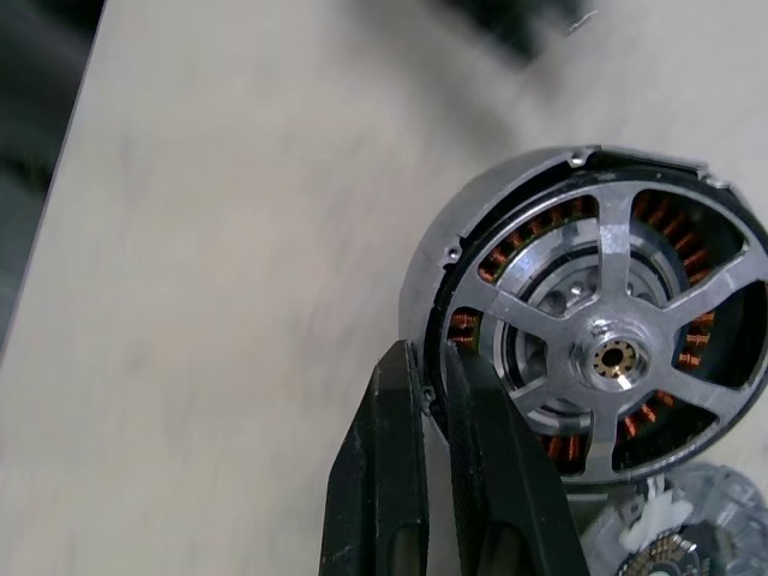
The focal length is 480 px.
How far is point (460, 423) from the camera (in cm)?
7.7
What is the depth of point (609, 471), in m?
0.100
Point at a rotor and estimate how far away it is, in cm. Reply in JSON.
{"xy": [612, 355], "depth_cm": 9.5}
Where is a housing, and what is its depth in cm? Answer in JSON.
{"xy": [597, 315], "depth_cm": 9.1}
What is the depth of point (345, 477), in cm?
6.7
